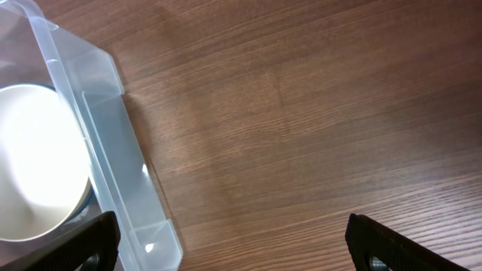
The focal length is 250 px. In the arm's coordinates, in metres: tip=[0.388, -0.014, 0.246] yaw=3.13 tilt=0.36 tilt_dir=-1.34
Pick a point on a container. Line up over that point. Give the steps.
Container: pixel (47, 57)
Going straight down, the gripper lands at: (256, 144)
Error right in the image ≈ -0.195 m
Error up in the image ≈ 0.097 m
Image right, in the arm's axes = (cos(yaw), sin(yaw)) = (cos(3.13), sin(3.13)) = (-1.000, 0.012)
Image up, in the arm's axes = (-sin(yaw), cos(yaw)) = (-0.012, -1.000)
Move = error right · image right + error up · image up = -0.195 · (-1.000, 0.012) + 0.097 · (-0.012, -1.000) = (0.194, -0.099) m
Goal = tip + move = (0.388, -0.014) + (0.194, -0.099) = (0.582, -0.113) m
Distance to move = √(0.194² + (-0.099)²) = 0.218 m
Lined up before moving (within 0.02 m)? 0.218 ≥ 0.02, so no
